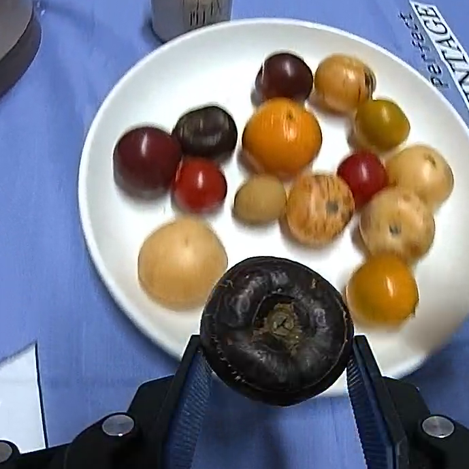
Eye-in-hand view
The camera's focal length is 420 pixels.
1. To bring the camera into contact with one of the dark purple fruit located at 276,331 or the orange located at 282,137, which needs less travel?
The dark purple fruit
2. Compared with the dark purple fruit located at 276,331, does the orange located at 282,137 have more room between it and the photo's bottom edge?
Yes
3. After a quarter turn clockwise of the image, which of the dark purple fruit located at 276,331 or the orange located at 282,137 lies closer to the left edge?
The dark purple fruit
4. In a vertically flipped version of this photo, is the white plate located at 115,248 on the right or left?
Left
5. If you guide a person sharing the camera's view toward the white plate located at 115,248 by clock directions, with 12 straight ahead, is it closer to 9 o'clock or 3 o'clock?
9 o'clock
